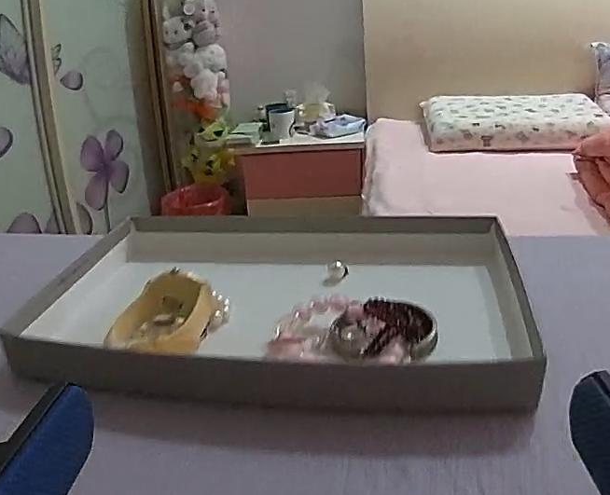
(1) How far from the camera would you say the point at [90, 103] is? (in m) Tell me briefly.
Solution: Roughly 1.82 m from the viewpoint.
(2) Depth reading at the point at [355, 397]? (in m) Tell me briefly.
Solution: 0.29 m or so.
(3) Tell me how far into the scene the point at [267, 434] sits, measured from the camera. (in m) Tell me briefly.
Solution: Looks like 0.29 m.
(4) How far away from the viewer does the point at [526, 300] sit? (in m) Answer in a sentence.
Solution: It's 0.32 m away.
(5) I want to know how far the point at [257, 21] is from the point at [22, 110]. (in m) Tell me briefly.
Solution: Somewhere around 1.11 m.
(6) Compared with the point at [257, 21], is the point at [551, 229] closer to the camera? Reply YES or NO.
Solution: YES
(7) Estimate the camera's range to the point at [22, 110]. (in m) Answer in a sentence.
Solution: It's roughly 1.46 m from the lens.
